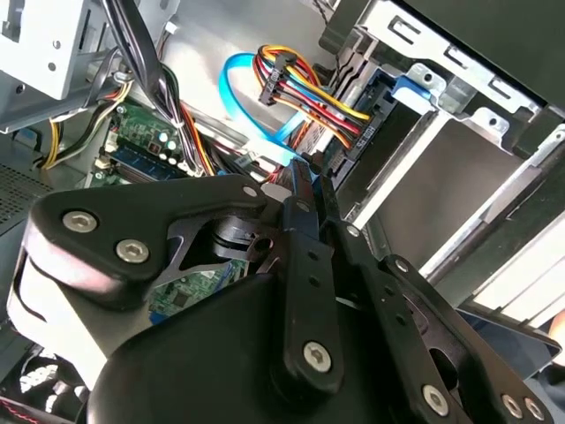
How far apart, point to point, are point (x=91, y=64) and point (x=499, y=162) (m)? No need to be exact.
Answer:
0.26 meters
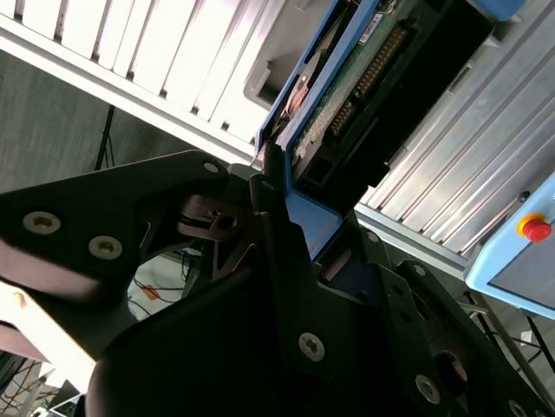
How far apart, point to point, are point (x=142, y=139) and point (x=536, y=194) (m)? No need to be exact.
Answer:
1.19 meters
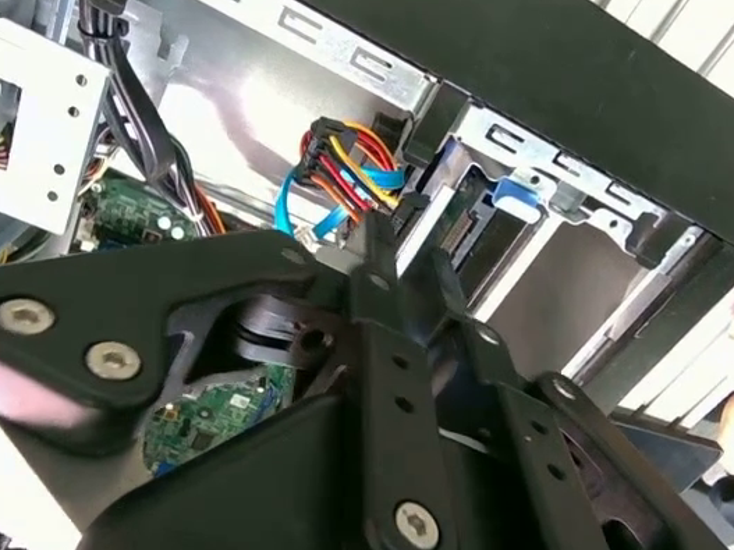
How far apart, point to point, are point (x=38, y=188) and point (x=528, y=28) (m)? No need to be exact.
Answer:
0.16 meters
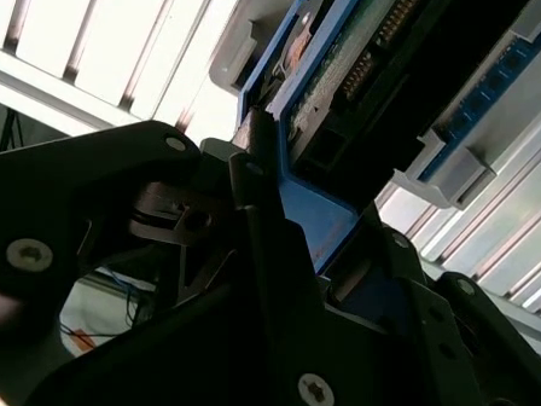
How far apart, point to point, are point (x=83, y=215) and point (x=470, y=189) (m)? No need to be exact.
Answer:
0.30 meters
